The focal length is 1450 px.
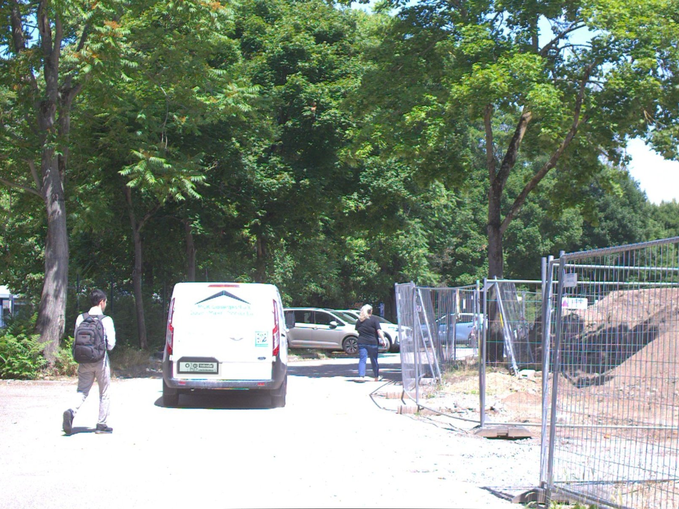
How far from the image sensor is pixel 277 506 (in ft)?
37.6

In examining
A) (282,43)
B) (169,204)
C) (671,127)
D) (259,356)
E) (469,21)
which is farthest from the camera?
(282,43)

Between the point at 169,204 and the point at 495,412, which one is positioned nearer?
the point at 495,412

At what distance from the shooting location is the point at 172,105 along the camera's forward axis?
3492cm

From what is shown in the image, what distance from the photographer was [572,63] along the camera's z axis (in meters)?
33.9

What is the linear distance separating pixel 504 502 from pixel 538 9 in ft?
55.6

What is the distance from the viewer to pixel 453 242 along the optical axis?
66407mm

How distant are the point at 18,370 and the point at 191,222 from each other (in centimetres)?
1265

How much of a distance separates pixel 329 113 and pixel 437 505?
28358mm

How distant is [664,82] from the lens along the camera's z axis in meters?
26.1

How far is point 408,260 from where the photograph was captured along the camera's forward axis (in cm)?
6670

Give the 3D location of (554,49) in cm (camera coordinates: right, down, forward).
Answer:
(487, -461, 3292)

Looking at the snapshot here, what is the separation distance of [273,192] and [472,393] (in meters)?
13.9

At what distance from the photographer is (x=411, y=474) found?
14.3m

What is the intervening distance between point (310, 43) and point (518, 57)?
40.7 ft

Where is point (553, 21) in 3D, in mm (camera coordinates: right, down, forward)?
(4941, -5343, 33564)

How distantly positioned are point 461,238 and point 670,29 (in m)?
39.6

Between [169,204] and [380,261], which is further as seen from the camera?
[380,261]

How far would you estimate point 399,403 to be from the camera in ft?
80.9

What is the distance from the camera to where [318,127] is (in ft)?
150

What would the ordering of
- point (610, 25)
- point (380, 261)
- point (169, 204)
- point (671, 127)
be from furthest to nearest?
point (380, 261) > point (169, 204) > point (671, 127) > point (610, 25)

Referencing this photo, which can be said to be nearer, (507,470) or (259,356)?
(507,470)

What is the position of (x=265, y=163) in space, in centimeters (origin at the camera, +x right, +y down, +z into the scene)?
(-200, -243, 3890)
